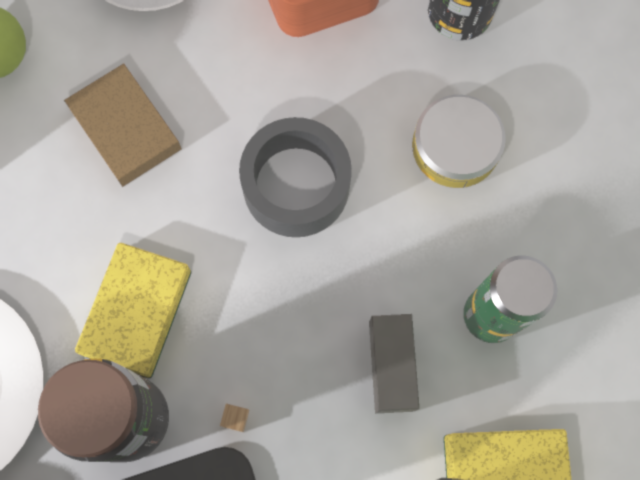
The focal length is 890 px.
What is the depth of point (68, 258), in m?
0.832
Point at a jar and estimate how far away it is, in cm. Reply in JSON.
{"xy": [102, 412], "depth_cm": 64.7}
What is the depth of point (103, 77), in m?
0.852
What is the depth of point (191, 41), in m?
0.888
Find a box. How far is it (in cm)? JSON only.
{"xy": [123, 124], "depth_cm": 84.1}
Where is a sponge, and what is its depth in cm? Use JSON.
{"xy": [134, 309], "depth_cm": 79.4}
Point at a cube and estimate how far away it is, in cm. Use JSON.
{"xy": [234, 417], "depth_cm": 77.8}
